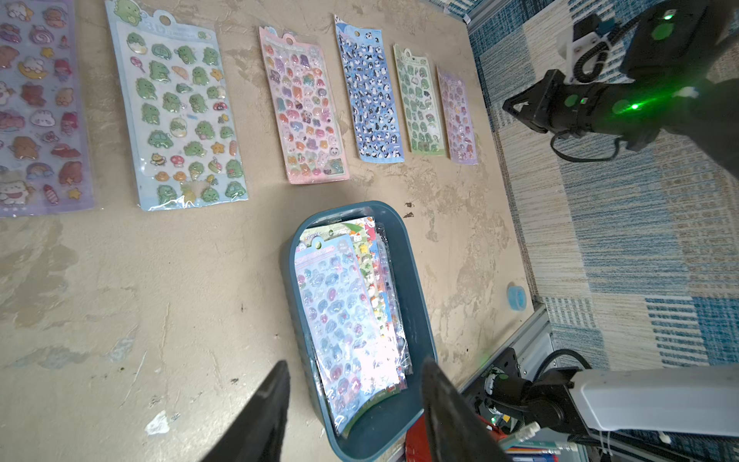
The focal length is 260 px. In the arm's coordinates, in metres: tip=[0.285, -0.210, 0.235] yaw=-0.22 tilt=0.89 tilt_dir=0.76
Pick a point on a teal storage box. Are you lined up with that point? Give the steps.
Teal storage box: pixel (383, 424)
Spot straight below the gripper: (240, 318)
Offset right in the image ≈ 0.151 m
Offset up in the image ≈ -0.113 m
Image right, in the arm's axes = (cos(yaw), sin(yaw)) = (cos(-0.22), sin(-0.22)) = (0.976, -0.218)
Image up, in the arm's axes = (-sin(yaw), cos(yaw)) = (0.218, 0.976)
Move = offset right × image right + offset up × image up = 0.151 × (0.976, -0.218) + (-0.113) × (0.218, 0.976) = (0.123, -0.143) m
New position = tip + move = (0.285, -0.210) + (0.123, -0.143) = (0.408, -0.353) m
Distance to move = √(0.123² + (-0.143)²) = 0.189 m
Lined up (within 0.02 m)? 0.189 ≥ 0.02, so no
